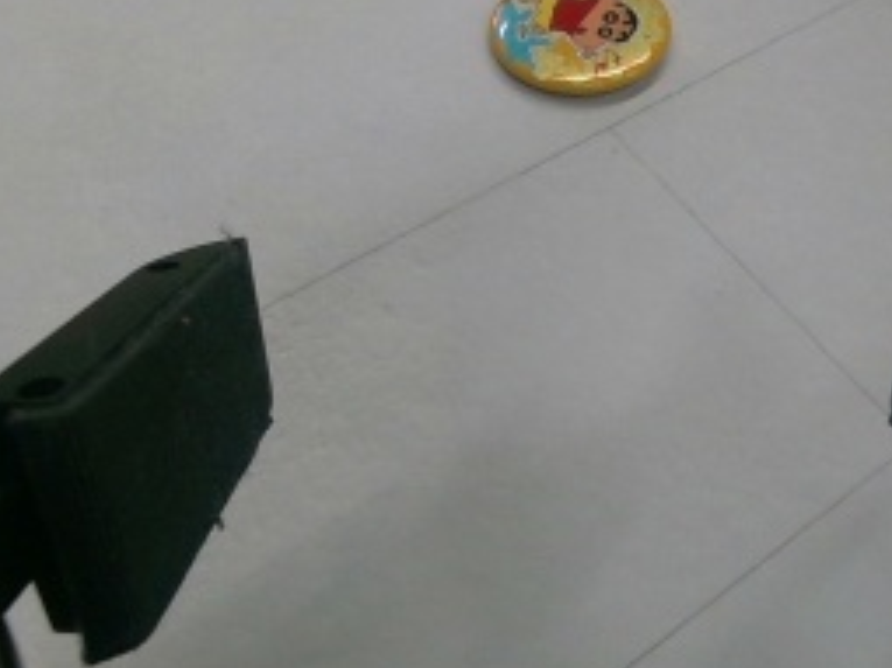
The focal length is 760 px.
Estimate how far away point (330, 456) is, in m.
0.137
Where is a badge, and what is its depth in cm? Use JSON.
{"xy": [585, 26], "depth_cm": 18.0}
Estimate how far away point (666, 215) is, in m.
0.162
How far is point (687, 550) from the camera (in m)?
0.130
